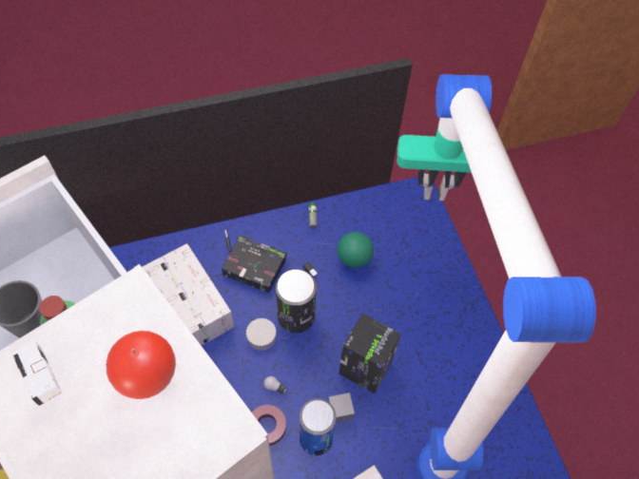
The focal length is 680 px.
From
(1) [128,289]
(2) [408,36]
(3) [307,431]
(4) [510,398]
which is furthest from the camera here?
(2) [408,36]

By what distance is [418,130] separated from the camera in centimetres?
237.3

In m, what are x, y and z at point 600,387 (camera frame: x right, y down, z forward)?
(0.795, 0.418, 1.911)

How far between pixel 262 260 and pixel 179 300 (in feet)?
0.562

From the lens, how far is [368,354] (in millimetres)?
1039

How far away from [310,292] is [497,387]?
43.5 centimetres

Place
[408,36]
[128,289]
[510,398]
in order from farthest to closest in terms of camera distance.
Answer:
[408,36]
[128,289]
[510,398]

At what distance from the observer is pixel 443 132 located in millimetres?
980

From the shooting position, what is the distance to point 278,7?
2.673m

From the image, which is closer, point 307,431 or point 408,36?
point 307,431

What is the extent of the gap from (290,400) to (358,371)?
0.419 ft

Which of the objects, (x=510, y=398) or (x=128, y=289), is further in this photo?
(x=128, y=289)

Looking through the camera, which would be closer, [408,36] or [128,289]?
[128,289]

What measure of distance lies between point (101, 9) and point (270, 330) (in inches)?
76.84

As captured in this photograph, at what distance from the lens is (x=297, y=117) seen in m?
1.395

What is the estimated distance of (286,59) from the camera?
253.1cm

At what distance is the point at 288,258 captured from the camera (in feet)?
4.158

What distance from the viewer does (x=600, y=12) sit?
6.124 ft

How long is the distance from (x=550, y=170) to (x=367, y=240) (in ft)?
4.279

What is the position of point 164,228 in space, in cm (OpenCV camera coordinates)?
(-35.9, -2.5, 159.5)

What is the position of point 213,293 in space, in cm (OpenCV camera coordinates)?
(-17.9, 9.1, 115.5)

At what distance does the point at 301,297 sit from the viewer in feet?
3.583

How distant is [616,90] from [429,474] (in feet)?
5.454
